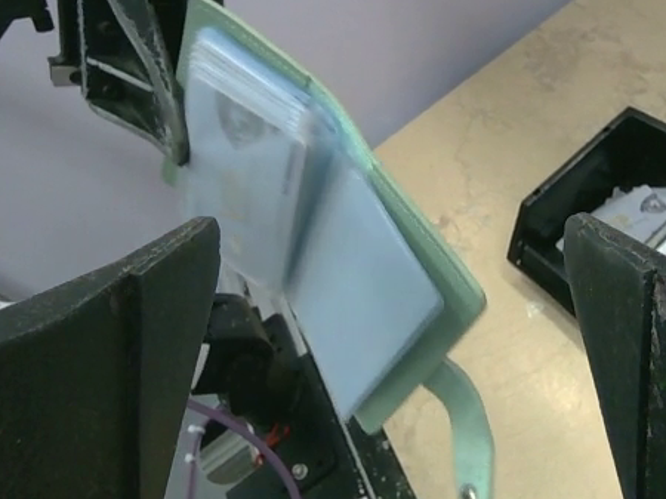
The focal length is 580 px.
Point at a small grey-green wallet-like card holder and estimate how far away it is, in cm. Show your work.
Position in the image: (320, 230)
Edge pixels: (181, 54), (492, 457)
Apparent span = √((492 - 181)² + (457 - 54)²) = 509 px
Actual span ≈ 18.5 cm
Distance = focal length · actual span / apparent span = 580 · 18.5 / 509 = 21.1 cm
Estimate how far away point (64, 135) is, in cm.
66.3
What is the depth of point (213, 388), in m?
0.506
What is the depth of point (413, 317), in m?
0.182
